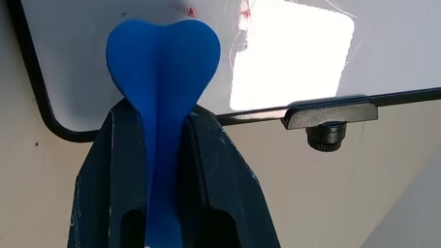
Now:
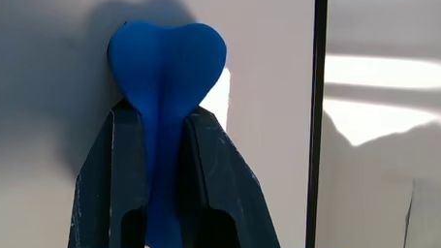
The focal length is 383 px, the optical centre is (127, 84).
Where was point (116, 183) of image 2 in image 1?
on the gripper
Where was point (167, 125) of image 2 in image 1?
moved
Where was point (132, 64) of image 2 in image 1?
moved
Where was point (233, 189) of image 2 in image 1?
on the gripper
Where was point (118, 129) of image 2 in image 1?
on the gripper
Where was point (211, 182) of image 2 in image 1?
on the gripper
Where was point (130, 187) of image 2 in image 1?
on the gripper
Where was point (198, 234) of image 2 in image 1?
on the gripper
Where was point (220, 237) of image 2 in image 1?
on the gripper
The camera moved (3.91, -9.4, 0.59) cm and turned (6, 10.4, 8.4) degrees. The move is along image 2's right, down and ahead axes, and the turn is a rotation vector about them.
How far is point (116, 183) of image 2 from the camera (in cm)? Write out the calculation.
Same point in image 1: it moves with the camera, so can't triangulate
Depth: about 8.2 cm
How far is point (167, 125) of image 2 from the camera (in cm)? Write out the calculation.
Same point in image 1: it moved, so can't triangulate
Depth: about 11.0 cm
